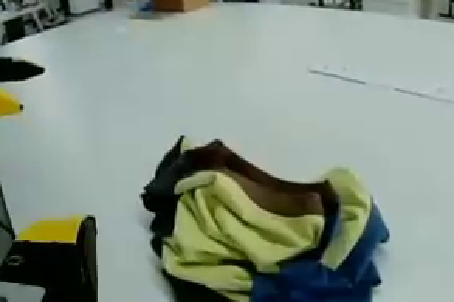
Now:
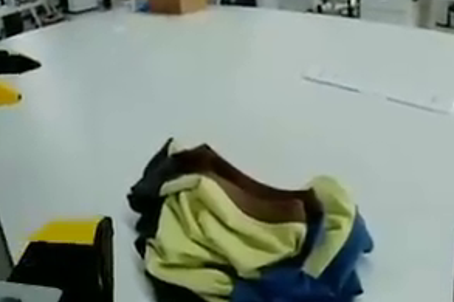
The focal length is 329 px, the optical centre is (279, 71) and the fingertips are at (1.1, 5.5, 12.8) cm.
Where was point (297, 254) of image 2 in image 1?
[316, 247]
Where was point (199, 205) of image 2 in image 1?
[214, 201]
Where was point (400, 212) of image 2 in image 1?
[413, 202]
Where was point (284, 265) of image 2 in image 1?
[302, 258]
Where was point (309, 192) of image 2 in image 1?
[324, 185]
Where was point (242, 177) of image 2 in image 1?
[257, 172]
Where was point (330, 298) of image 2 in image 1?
[349, 289]
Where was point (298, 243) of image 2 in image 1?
[316, 236]
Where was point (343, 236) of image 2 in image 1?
[359, 227]
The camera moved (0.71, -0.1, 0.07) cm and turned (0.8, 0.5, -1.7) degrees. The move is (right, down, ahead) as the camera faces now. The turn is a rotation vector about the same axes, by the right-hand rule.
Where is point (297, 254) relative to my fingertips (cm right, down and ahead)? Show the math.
Same point in image 1: (316, 247)
Lens distortion: too large to triangulate
Depth by eye ≈ 20.6 cm
Right of the camera ≈ 1.3 cm
Down from the camera ≈ 12.9 cm
Offset = (right, down, depth) − fingertips = (1.3, 12.9, 20.6) − (1.1, 5.5, 12.8) = (0.2, 7.4, 7.8) cm
Between the fingers? no
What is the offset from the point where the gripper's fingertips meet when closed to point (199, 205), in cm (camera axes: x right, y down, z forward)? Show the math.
Same point in image 1: (214, 201)
Lens distortion: too large to triangulate
Depth by eye ≈ 24.1 cm
Right of the camera ≈ -6.4 cm
Down from the camera ≈ 10.6 cm
Offset = (right, down, depth) − fingertips = (-6.4, 10.6, 24.1) − (1.1, 5.5, 12.8) = (-7.5, 5.1, 11.3) cm
Between the fingers? no
